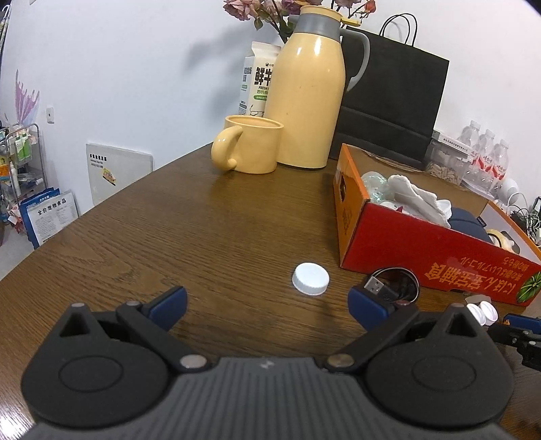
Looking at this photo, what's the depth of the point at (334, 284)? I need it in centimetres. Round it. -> 21
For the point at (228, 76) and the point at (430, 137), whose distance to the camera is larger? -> point at (228, 76)
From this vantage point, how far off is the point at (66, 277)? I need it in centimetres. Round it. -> 15
